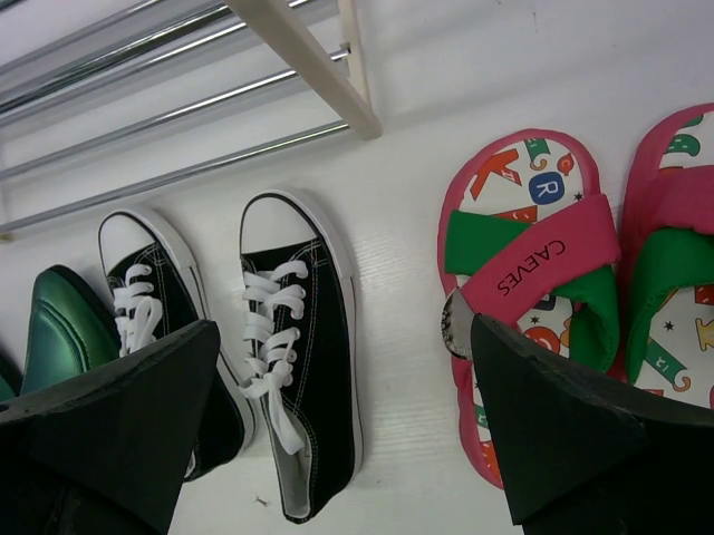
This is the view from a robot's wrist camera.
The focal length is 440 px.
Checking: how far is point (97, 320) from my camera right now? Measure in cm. The depth is 42.2 cm.
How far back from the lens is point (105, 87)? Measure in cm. 45.9 cm from the camera.
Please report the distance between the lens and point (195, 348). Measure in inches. Point (195, 348) sits about 5.1 in away.
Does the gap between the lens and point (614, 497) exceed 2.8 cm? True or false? True.
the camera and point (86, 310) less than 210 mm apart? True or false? False.
